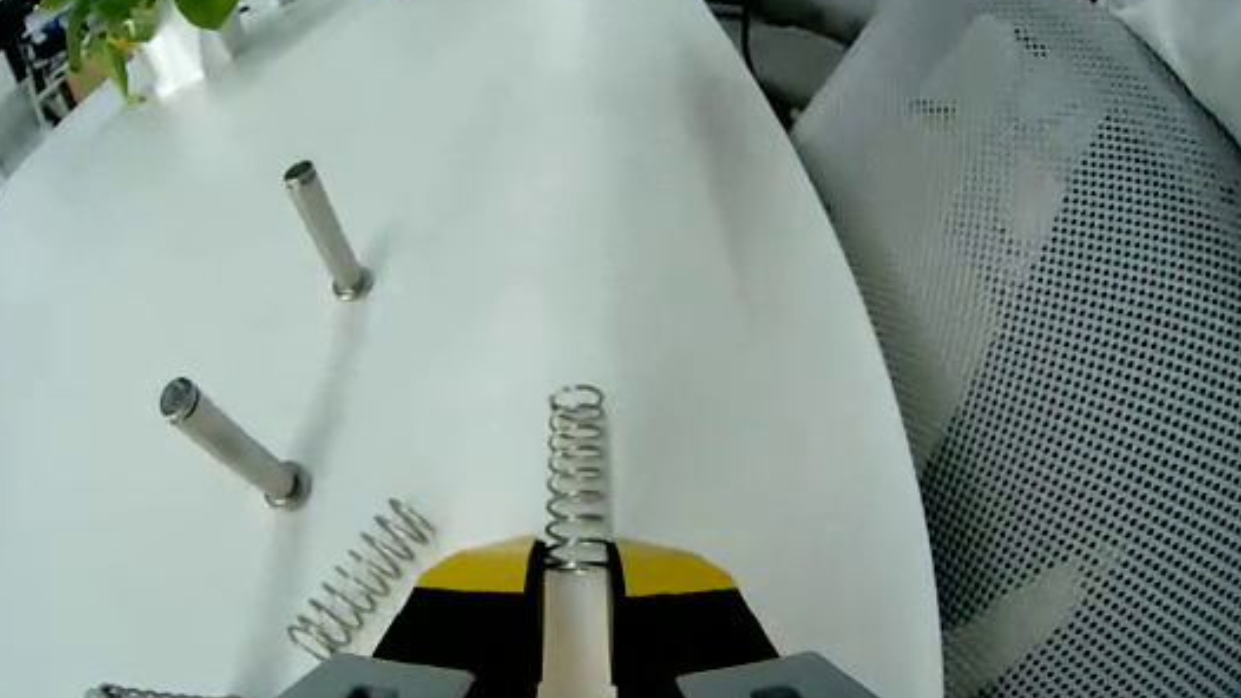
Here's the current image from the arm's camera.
Camera-to-fitted spring seen at x=576, y=529 range? A rough figure will do. Answer in a sentence.
Answer:
The image puts the fitted spring seen at x=576, y=529 at a depth of 5 inches.
